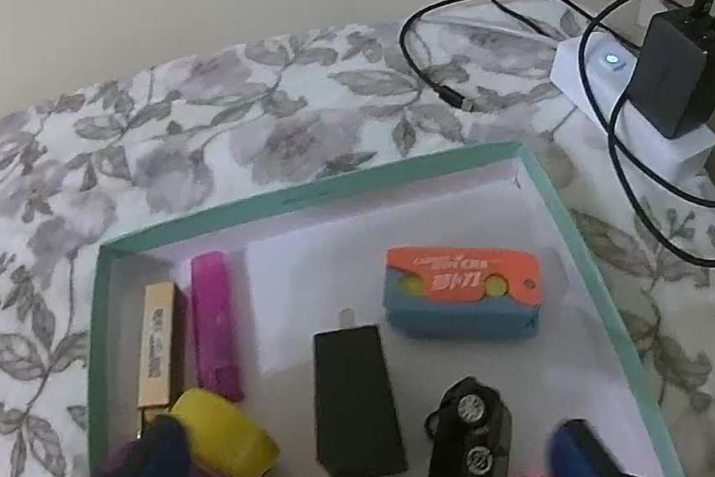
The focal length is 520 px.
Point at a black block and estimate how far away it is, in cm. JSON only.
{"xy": [357, 401], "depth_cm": 17.8}
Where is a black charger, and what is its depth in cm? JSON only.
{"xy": [680, 73], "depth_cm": 21.2}
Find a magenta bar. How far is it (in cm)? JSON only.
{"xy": [215, 325], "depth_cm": 23.4}
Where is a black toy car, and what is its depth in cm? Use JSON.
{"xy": [466, 469], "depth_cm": 16.9}
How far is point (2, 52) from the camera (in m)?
0.358
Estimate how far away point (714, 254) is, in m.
0.236
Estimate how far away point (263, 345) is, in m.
0.236
